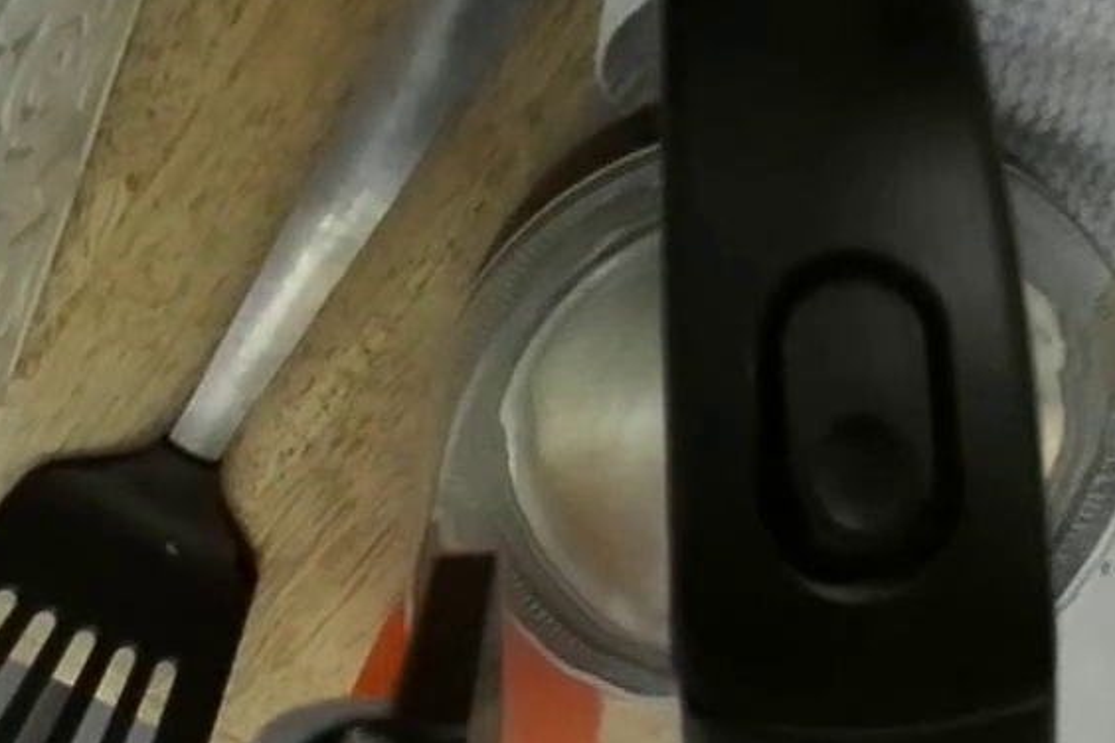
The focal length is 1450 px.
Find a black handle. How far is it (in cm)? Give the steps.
Position in the image: (857, 184)
Edge pixels: (664, 364), (1029, 346)
Span in the image = √((1029 − 664)² + (364 − 346)²) = 365 px
True span ≈ 3.5 cm
Depth = focal length × true span / span in the image = 1450 × 3.5 / 365 = 13.9 cm
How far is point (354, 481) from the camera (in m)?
0.361
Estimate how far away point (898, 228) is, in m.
0.141
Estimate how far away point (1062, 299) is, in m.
0.274
